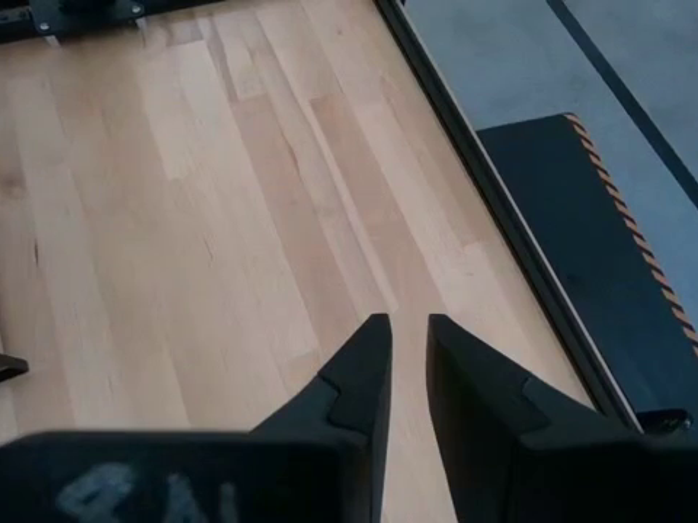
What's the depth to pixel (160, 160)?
approx. 21.3 inches
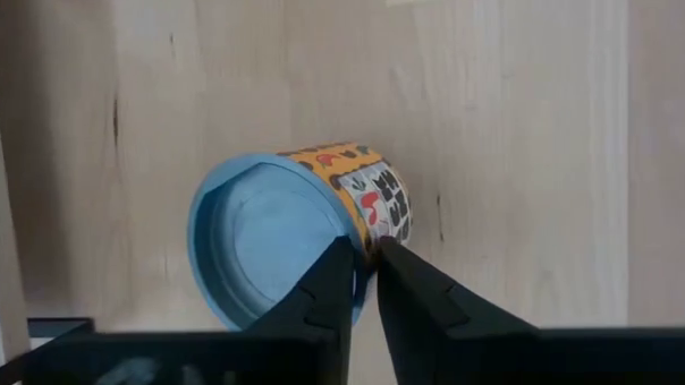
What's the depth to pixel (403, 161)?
approx. 6.5 inches
